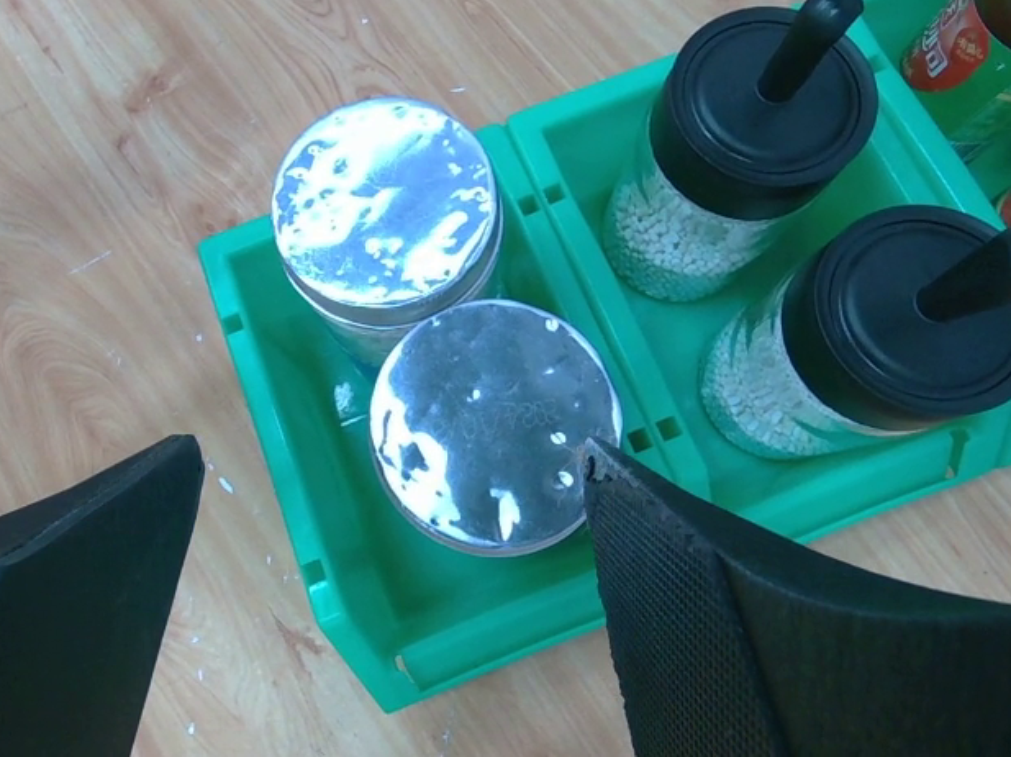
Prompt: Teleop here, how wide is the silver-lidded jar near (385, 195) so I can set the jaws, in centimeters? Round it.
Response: 6

